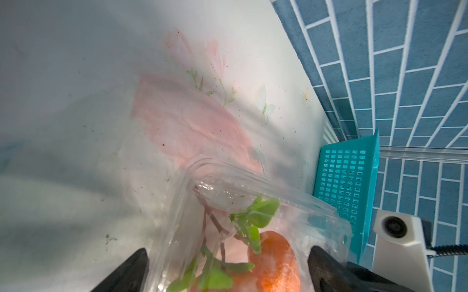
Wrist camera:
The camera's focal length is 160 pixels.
Question: Sideways distance, fingertips to the teal basket near x=348, y=163 in cm?
Answer: 26.4 centimetres to the right.

Question: How far is it, along the gripper's heading, from the fingertips to the teal basket near x=348, y=163 in cm?
Answer: About 25.2 centimetres.

